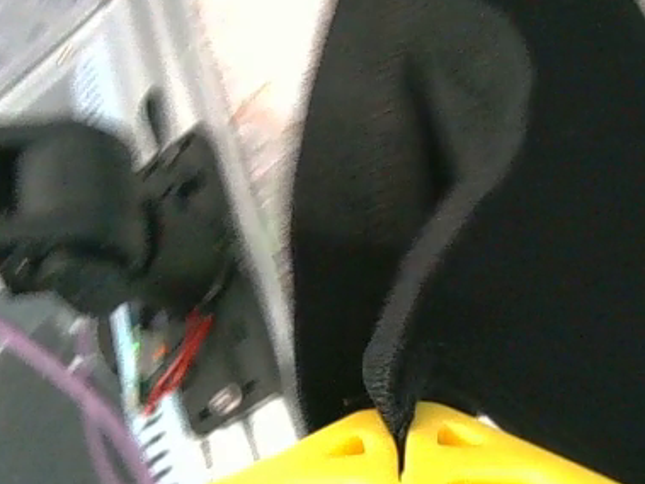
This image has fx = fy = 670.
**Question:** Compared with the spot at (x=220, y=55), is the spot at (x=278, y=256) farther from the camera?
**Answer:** No

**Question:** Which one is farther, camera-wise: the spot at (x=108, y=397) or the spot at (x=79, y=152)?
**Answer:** The spot at (x=108, y=397)

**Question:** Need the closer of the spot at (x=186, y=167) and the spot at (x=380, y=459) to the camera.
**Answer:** The spot at (x=380, y=459)

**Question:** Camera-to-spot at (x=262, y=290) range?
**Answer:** Roughly 41 centimetres

